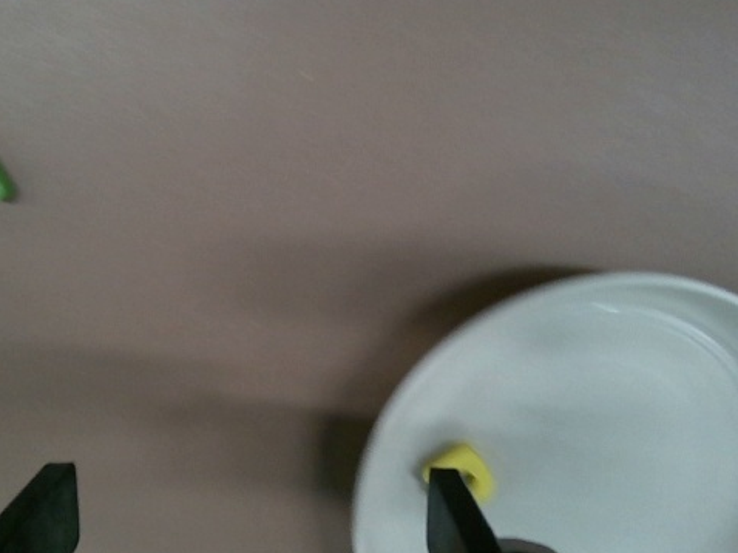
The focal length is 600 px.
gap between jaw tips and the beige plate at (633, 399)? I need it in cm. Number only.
17.1
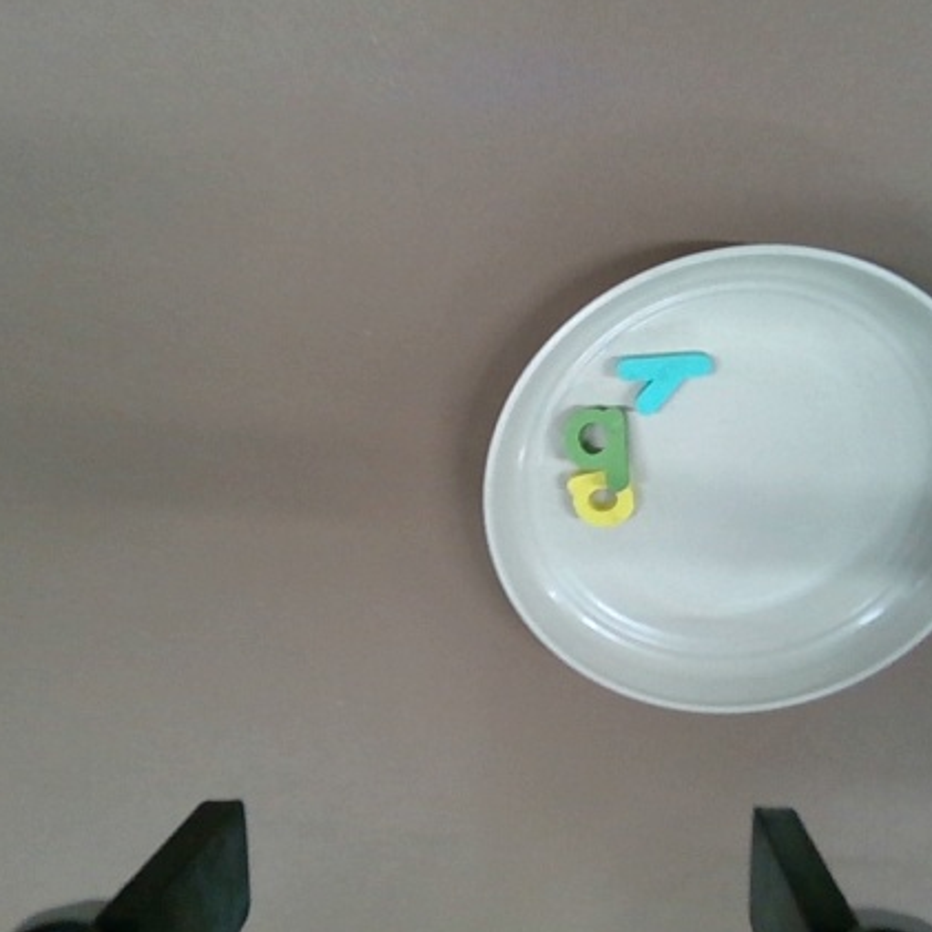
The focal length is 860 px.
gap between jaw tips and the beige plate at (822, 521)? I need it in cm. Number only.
22.7
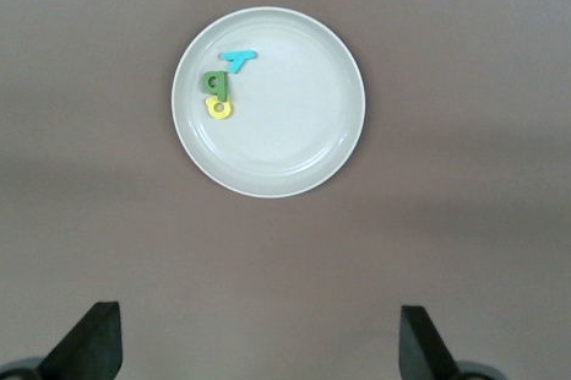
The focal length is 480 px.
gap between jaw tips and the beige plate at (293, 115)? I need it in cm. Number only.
35.5
